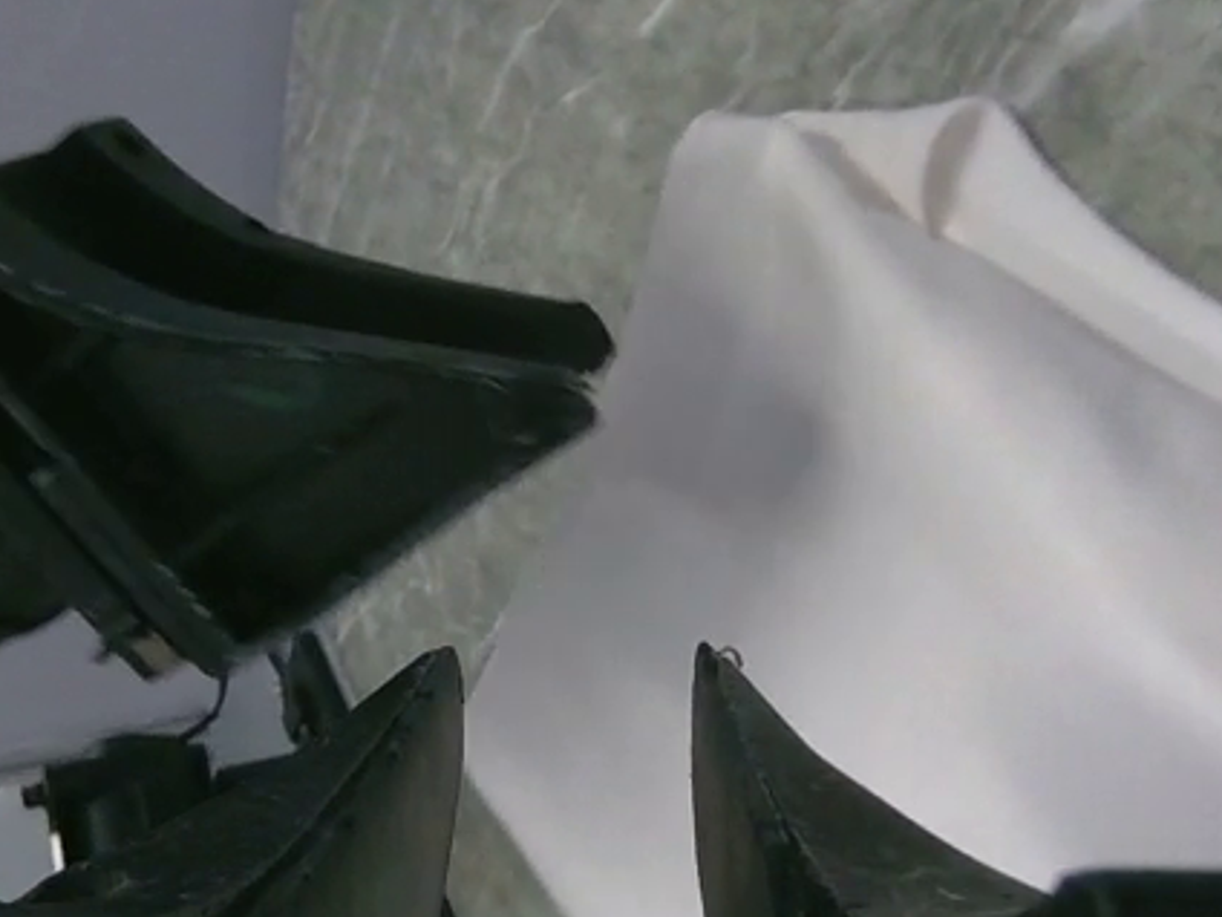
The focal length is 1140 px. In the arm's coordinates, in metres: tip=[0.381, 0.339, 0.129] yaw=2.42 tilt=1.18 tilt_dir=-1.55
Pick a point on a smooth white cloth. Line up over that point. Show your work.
Smooth white cloth: at (1113, 578)
Spot straight below the gripper: (1107, 598)
Gap right in the image ≈ 0.001 m
Gap up in the image ≈ 0.003 m
Image right, in the arm's axes = (cos(yaw), sin(yaw)) = (cos(2.42), sin(2.42)) = (-0.751, 0.661)
Image up, in the arm's axes = (-sin(yaw), cos(yaw)) = (-0.661, -0.751)
Move = gap right × image right + gap up × image up = 0.001 × (-0.751, 0.661) + 0.003 × (-0.661, -0.751) = (-0.003, -0.002) m
New position = tip + move = (0.381, 0.339) + (-0.003, -0.002) = (0.378, 0.337) m
Distance to move = √((-0.003)² + (-0.002)²) = 0.004 m
Lined up to begin with (within 0.02 m)? 0.004 < 0.02, so yes
